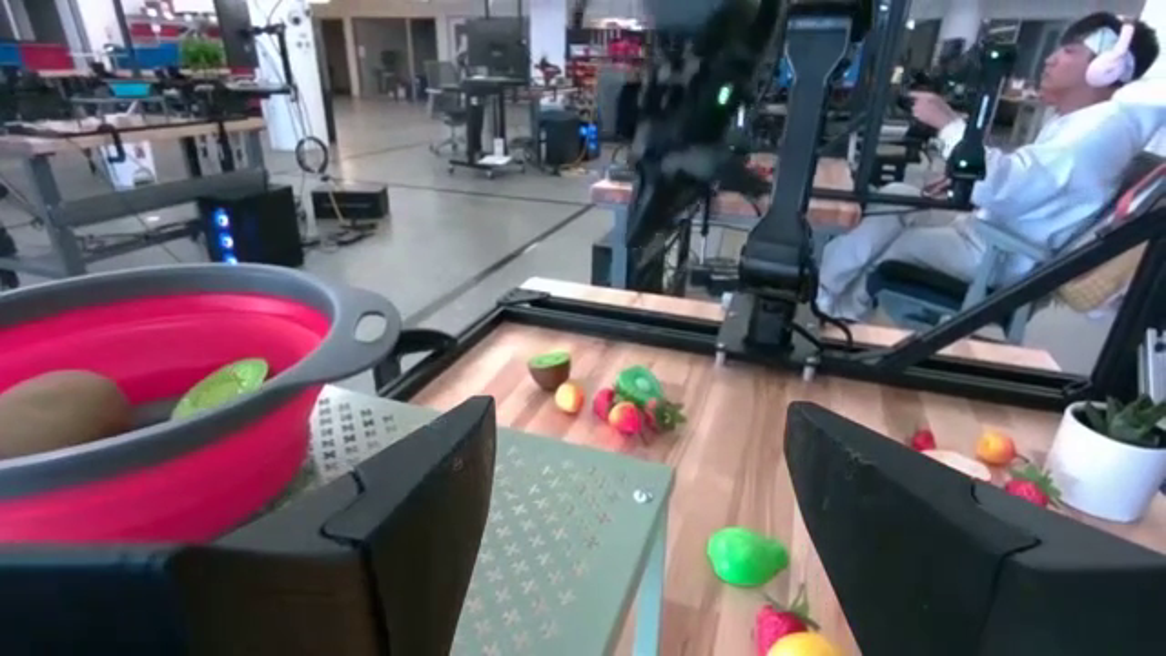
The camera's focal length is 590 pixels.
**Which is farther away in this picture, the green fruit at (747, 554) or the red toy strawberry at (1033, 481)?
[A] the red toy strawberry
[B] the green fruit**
[A] the red toy strawberry

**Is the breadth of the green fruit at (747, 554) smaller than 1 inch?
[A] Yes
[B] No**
[B] No

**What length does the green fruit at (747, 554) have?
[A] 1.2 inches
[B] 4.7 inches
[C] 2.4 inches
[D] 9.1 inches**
[C] 2.4 inches

